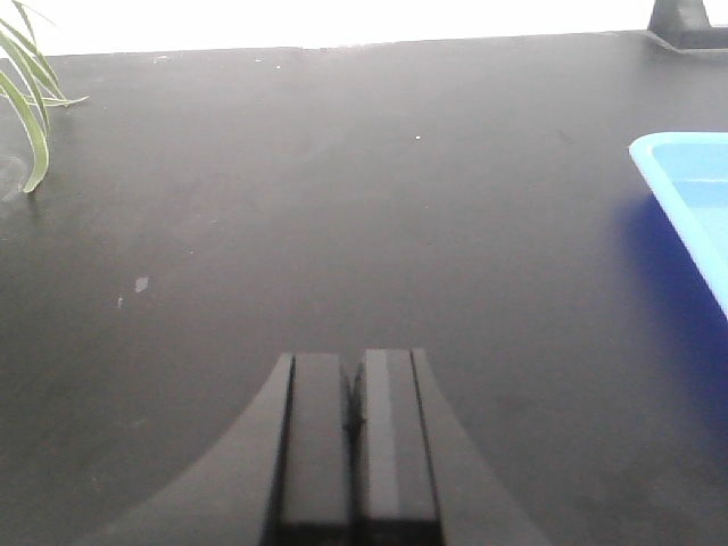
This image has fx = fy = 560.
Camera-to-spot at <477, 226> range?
394 mm.

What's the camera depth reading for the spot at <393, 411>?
93 mm.

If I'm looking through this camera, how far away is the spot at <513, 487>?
237 mm.

